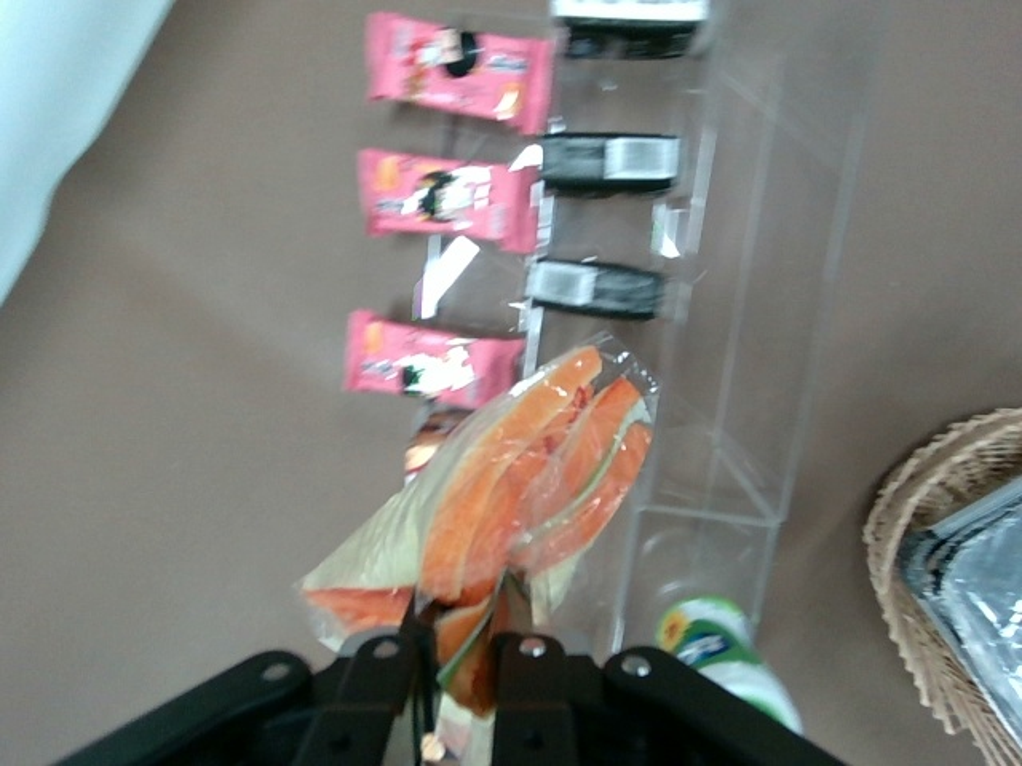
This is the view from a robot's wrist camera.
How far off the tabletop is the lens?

About 0.484 m.

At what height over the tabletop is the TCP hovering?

About 0.344 m.

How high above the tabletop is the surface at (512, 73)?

About 0.065 m.

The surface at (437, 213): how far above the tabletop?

About 0.069 m.

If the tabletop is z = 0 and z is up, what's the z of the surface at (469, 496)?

About 0.351 m.

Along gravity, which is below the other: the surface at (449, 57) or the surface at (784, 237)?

The surface at (784, 237).

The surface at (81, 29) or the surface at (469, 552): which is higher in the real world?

The surface at (469, 552).

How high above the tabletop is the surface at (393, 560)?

About 0.354 m.

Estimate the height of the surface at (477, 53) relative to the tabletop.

About 0.068 m.

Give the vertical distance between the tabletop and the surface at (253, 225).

About 0.000 m.

